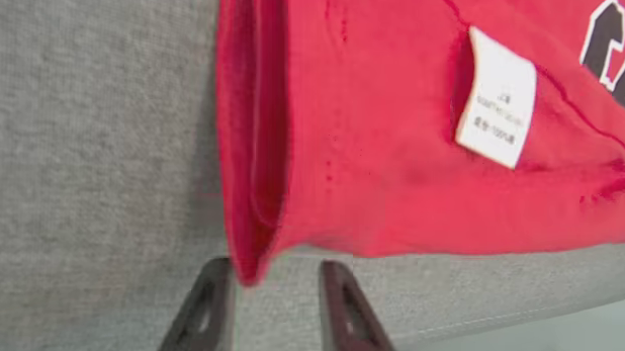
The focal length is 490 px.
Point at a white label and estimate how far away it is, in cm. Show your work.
Pixel: (496, 112)
Endpoints: (489, 158), (504, 48)
Apparent size = √((504 − 489)² + (158 − 48)²) = 111 px
True size ≈ 3.1 cm
Depth = focal length × true size / apparent size = 490 × 3.1 / 111 = 13.7 cm
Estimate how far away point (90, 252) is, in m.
0.096
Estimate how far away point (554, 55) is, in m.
0.151
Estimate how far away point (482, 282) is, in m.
0.198
